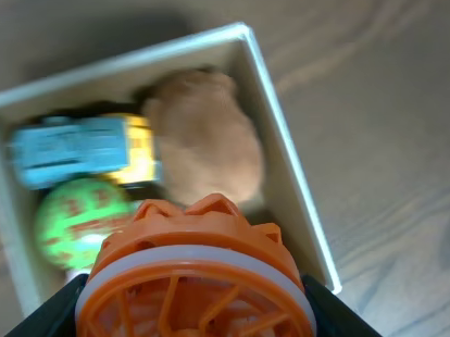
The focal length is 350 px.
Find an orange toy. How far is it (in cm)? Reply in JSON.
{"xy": [191, 299], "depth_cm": 7.4}
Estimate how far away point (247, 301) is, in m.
0.074
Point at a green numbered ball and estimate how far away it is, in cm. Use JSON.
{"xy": [85, 210], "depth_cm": 23.0}
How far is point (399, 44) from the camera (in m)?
0.350
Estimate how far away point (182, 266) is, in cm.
6.8
